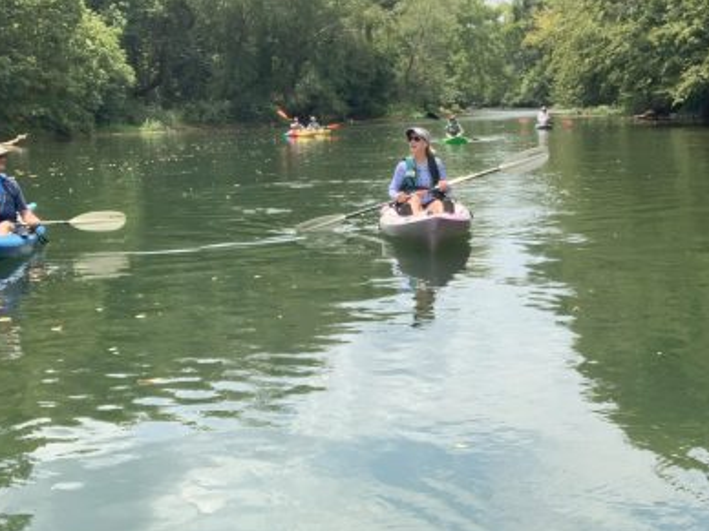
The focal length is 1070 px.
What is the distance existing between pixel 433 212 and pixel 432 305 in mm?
3015

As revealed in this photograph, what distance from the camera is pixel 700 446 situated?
18.5 ft

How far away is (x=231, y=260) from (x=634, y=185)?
9.28 m

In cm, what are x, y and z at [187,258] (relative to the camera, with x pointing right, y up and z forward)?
(-194, 8, 1257)

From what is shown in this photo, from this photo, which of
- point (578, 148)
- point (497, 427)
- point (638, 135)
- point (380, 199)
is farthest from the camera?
point (638, 135)

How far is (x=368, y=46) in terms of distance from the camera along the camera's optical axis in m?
61.9

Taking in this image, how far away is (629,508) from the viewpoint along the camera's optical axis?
490 cm

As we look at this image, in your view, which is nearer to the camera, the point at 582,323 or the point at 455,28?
the point at 582,323

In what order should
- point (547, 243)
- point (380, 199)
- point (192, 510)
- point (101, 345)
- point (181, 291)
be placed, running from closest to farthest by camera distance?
1. point (192, 510)
2. point (101, 345)
3. point (181, 291)
4. point (547, 243)
5. point (380, 199)

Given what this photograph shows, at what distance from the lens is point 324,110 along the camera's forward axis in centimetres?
6104

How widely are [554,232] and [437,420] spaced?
768 centimetres

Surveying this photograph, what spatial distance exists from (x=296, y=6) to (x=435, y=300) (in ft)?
160

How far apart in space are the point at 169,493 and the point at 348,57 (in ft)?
188

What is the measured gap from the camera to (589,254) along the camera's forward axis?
11.7 meters

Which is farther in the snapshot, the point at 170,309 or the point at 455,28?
the point at 455,28

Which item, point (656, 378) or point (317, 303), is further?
point (317, 303)

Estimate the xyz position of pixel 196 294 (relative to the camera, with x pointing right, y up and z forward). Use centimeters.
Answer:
(-151, -28, 1030)

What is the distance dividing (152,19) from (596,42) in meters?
25.7

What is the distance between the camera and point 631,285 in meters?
9.91

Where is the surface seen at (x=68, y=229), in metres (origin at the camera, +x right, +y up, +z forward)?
(-4.14, 0.53, 15.79)

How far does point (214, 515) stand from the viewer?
16.7 ft

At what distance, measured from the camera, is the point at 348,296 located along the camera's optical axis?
33.0 feet

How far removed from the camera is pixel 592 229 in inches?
536
